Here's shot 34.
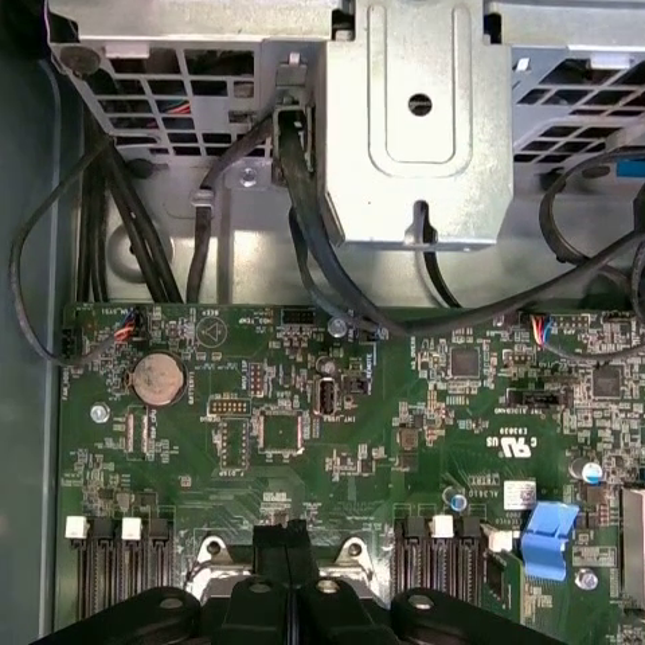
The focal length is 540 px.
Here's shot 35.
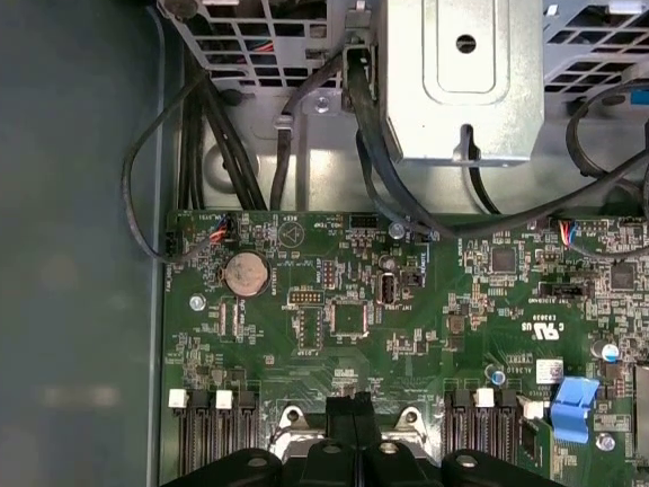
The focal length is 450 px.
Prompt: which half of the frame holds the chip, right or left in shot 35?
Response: Right

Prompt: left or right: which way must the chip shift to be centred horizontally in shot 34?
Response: Left

